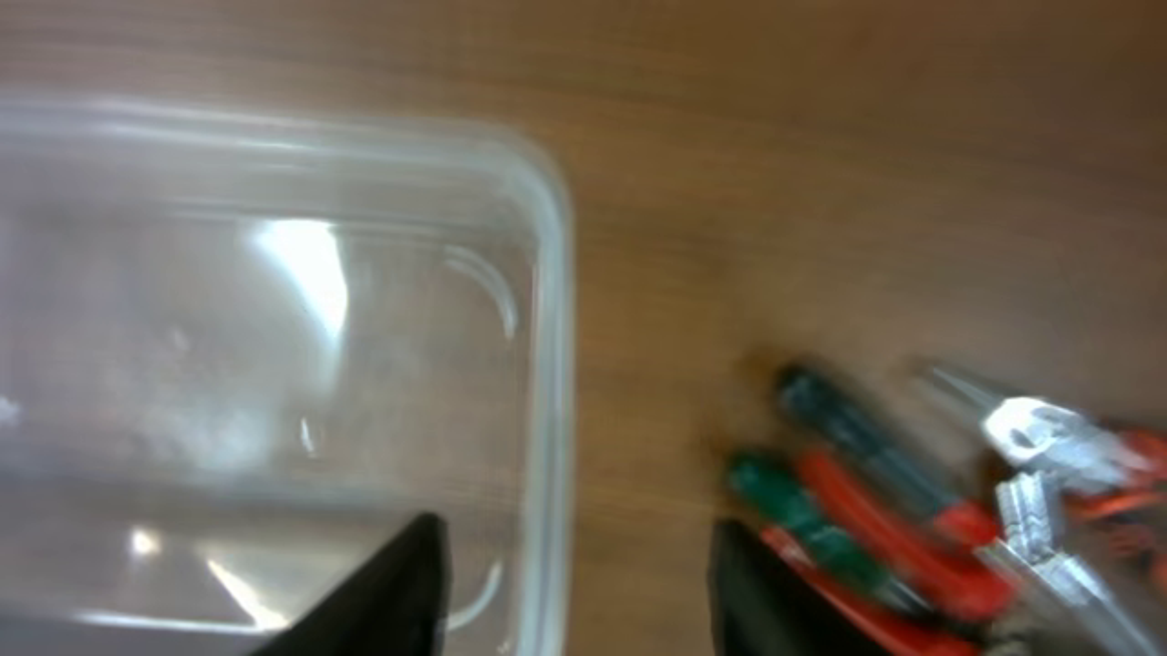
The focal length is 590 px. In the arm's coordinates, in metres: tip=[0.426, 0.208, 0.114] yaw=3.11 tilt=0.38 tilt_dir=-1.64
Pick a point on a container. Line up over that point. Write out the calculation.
Container: at (285, 279)
Where the gripper would land: (575, 402)
Offset right in the image ≈ -0.108 m
Offset up in the image ≈ 0.046 m
Image right, in the arm's axes = (cos(yaw), sin(yaw)) = (cos(3.11), sin(3.11)) = (-1.000, 0.032)
Image up, in the arm's axes = (-sin(yaw), cos(yaw)) = (-0.032, -1.000)
Move = offset right × image right + offset up × image up = -0.108 × (-1.000, 0.032) + 0.046 × (-0.032, -1.000) = (0.107, -0.049) m
New position = tip + move = (0.426, 0.208) + (0.107, -0.049) = (0.533, 0.159) m
Length of the move = √(0.107² + (-0.049)²) = 0.118 m
Lined up already (within 0.02 m)? 0.118 ≥ 0.02, so no
